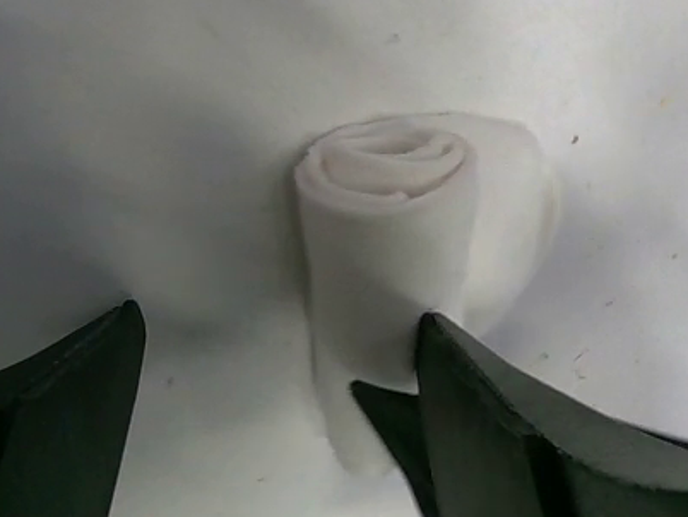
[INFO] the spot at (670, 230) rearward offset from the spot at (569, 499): 21.8 centimetres
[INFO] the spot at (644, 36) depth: 20.7 centimetres
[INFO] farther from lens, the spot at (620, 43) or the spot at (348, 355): the spot at (620, 43)
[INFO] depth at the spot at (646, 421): 40.1 centimetres
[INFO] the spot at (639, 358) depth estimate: 34.3 centimetres
